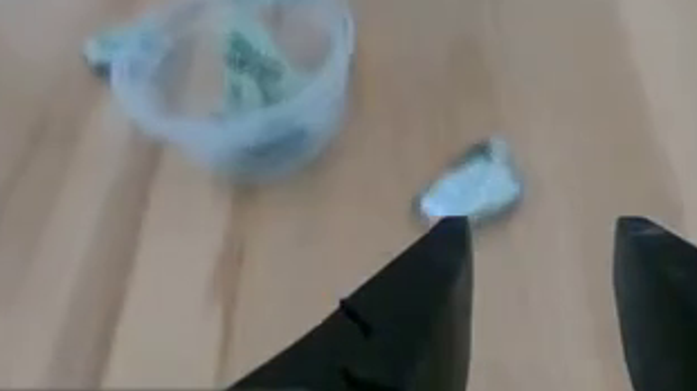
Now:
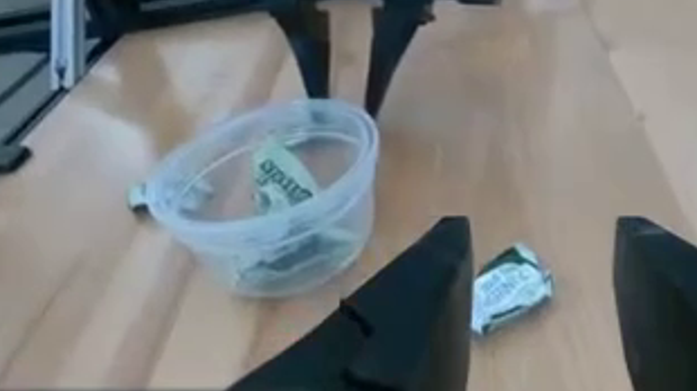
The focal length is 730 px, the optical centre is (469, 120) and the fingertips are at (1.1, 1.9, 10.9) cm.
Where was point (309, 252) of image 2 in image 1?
[282, 143]
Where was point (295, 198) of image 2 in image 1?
[266, 85]
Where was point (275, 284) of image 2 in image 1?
[249, 169]
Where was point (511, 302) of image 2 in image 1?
[480, 198]
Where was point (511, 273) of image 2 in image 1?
[481, 168]
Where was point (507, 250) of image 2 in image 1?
[478, 144]
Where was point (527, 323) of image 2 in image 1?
[495, 223]
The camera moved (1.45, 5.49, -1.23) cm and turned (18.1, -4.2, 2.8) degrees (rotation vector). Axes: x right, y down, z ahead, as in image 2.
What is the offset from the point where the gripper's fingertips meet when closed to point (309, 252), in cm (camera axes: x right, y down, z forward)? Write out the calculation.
Match in image 1: (282, 143)
Lens distortion: small
Corrected for the turn = (282, 143) rotated by (-18.1, 4.2, -2.8) degrees = (336, 390)
Disparity in y = 390 - 252 = 138 px
Pixels from centre = 390 - 120 = 270 px
Depth = (focal length · move down - pixels from centre · move ahead) / disparity = (730 · 5.49 - 270 · (-1.23)) / 138 = (4007.7 - (-332.1)) / 138 = 4339.8 / 138 = 31.4 cm
Right of the camera = (x - centre x) · depth / focal length = (309 - 469) · 31.4 / 730 = -6.9 cm
Down from the camera = (y - centre y) · depth / focal length = (252 - 120) · 31.4 / 730 = 5.7 cm
From the fingertips = (right, down, depth) - fingertips = (-6.9, 5.7, 31.4) - (1.1, 1.9, 10.9) = (-8.0, 3.8, 20.5) cm
Would the fingertips close on that exact spot? no
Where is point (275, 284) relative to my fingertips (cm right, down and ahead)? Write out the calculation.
Match in image 1: (249, 169)
Lens distortion: small
Corrected for the turn = (249, 169) rotated by (-18.1, 4.2, -2.8) degrees = (301, 421)
Disparity in y = 421 - 284 = 137 px
Pixels from centre = 421 - 120 = 301 px
Depth = (focal length · move down - pixels from centre · move ahead) / disparity = (730 · 5.49 - 301 · (-1.23)) / 137 = (4007.7 - (-370.23)) / 137 = 4377.93 / 137 = 32.0 cm
Right of the camera = (x - centre x) · depth / focal length = (275 - 469) · 32.0 / 730 = -8.5 cm
Down from the camera = (y - centre y) · depth / focal length = (284 - 120) · 32.0 / 730 = 7.2 cm
From the fingertips = (right, down, depth) - fingertips = (-8.5, 7.2, 32.0) - (1.1, 1.9, 10.9) = (-9.6, 5.3, 21.1) cm
Would the fingertips close on that exact spot? no
